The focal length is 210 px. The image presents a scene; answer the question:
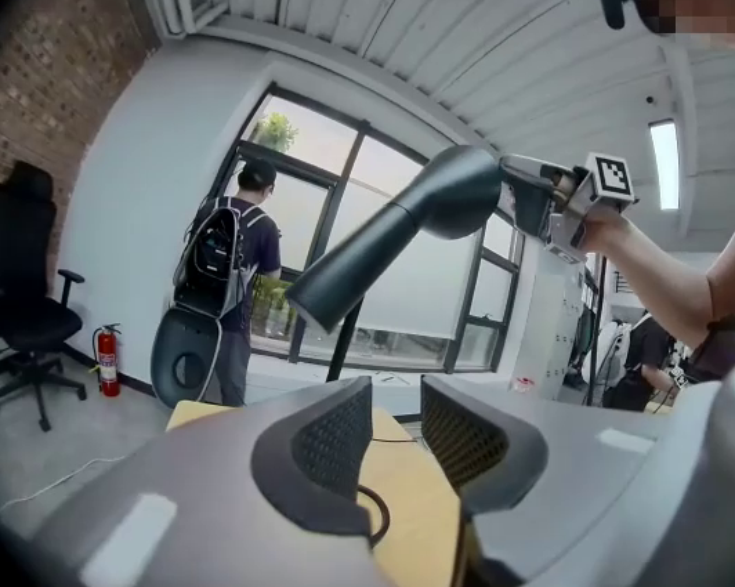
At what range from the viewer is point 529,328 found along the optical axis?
7.043 ft

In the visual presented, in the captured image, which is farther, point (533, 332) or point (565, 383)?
point (565, 383)

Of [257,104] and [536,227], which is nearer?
[536,227]

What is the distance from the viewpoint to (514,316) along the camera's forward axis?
7.916ft

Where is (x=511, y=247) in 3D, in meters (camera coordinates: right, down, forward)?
(2.107, -0.644, 2.565)

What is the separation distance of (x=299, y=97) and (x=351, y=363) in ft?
8.070

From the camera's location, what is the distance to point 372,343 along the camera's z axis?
6.406ft

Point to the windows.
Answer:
(315,199)

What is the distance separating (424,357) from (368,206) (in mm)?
1663

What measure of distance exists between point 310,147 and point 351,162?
1.274 feet

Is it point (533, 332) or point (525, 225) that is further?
point (533, 332)

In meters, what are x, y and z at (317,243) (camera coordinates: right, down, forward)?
(-0.399, -0.384, 1.587)

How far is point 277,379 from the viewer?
1.352 metres

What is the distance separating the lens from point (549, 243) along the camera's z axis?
22.7 centimetres

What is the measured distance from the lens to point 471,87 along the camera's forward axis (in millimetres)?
1083

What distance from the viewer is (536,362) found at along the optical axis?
1.952 meters

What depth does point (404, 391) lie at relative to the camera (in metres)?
1.702

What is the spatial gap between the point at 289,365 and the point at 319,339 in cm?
32.9
